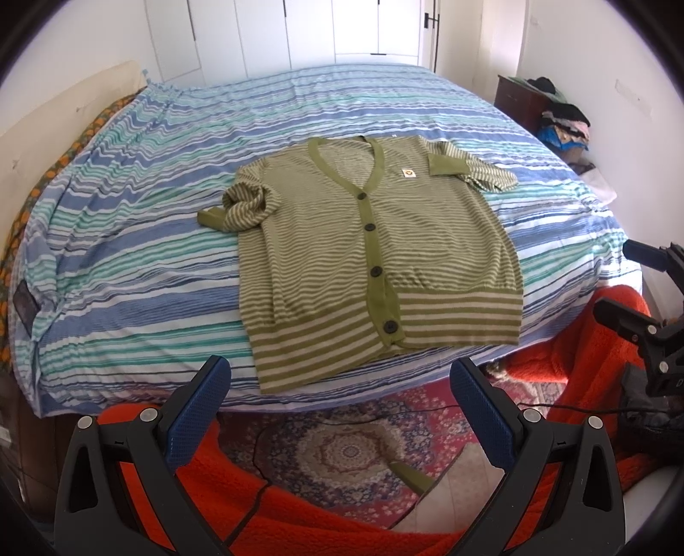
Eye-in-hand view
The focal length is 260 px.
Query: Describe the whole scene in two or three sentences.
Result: A striped, buttoned garment in olive green and a pale colour is laid out on a bed covered with a blue, white and teal striped sheet. Two dark gripper fingers reach in from the bottom of the view, with bright red-orange fabric and a patterned rug below. White cupboard doors stand at the back, and a pile of clothes sits on a dark piece of furniture to the right.
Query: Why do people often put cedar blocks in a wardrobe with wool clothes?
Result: To help keep moths away
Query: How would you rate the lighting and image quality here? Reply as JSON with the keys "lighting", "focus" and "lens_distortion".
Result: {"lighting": "bright and fairly even", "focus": "mostly clear, slightly soft", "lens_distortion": "wide-angle, with dark rounded corners"}
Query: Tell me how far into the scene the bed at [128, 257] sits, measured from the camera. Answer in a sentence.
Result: The distance from the camera to the bed at [128, 257] is 415 millimetres.
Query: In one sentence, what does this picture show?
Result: It shows a gripper's view of a green striped cardigan spread out on a bed with striped bedding in a bedroom.
